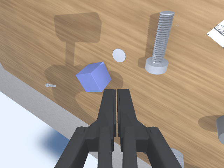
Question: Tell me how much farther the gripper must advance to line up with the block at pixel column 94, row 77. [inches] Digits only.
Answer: 3.6

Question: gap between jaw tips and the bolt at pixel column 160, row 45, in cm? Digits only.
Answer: 8.7

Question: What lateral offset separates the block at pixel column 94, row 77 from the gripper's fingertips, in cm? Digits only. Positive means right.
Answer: -3.9

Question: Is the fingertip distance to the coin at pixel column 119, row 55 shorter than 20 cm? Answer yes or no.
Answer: yes

